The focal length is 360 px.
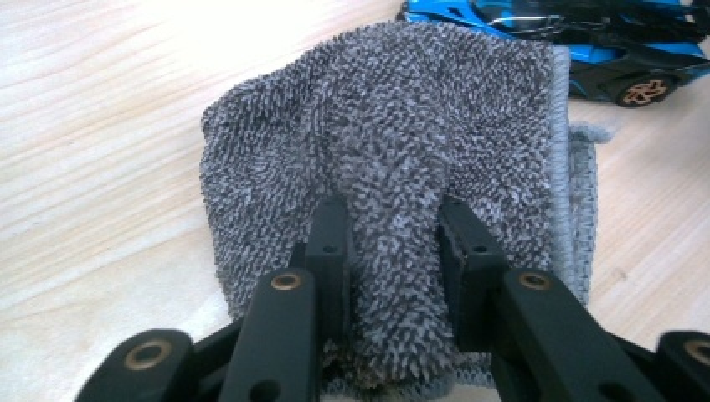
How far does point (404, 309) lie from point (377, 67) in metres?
0.061

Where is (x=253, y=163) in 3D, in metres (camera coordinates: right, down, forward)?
(-0.030, -0.011, 0.106)

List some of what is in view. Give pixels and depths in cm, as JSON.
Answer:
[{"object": "cloth", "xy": [402, 118], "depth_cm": 8.8}]

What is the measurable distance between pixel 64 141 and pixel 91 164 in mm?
17

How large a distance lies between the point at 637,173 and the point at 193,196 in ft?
0.651

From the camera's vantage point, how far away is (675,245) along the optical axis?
155 millimetres

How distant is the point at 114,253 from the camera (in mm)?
132

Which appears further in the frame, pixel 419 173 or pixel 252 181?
pixel 252 181

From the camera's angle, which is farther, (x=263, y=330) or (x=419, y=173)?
(x=419, y=173)

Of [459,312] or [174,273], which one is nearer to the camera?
[459,312]

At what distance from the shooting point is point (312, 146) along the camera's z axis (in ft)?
0.318

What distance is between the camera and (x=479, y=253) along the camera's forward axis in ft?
0.216

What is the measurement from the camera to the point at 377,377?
0.073 m

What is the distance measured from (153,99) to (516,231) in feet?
0.517

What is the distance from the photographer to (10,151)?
144 millimetres

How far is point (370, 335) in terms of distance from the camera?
7.3 cm

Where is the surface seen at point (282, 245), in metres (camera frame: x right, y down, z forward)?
(-0.019, 0.012, 0.096)

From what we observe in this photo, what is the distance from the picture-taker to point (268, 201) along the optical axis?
0.327 ft
